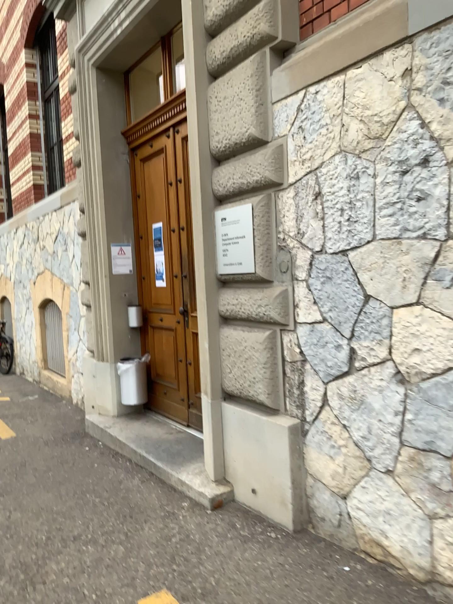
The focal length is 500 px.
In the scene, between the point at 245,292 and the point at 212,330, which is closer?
the point at 245,292

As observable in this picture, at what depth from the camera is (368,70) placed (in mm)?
2236

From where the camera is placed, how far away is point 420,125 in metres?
2.04

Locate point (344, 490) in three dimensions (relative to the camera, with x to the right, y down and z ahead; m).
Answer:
(0.60, 0.99, 2.54)

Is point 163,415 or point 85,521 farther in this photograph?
point 163,415

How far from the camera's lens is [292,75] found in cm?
264

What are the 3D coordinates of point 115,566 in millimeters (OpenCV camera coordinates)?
(-575, 1418, 2629)

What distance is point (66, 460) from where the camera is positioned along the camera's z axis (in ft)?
14.1

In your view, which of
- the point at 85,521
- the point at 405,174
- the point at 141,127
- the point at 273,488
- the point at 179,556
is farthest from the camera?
the point at 141,127

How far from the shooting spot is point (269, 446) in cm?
290

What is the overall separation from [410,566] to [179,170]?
3.28 meters

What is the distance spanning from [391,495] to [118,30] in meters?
4.07

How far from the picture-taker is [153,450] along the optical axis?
403 centimetres

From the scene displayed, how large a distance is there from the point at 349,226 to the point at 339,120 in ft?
1.67

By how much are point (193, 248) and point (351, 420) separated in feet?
4.90

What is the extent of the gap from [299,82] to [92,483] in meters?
3.11

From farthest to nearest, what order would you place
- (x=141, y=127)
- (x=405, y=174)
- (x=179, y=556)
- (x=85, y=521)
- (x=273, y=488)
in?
(x=141, y=127)
(x=85, y=521)
(x=273, y=488)
(x=179, y=556)
(x=405, y=174)

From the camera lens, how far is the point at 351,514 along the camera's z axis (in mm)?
2514

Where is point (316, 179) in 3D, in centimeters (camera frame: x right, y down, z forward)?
(46, -59, 256)

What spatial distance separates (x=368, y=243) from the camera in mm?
2311

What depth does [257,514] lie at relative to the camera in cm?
303

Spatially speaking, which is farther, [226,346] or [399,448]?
[226,346]

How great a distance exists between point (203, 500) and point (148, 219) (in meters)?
2.75
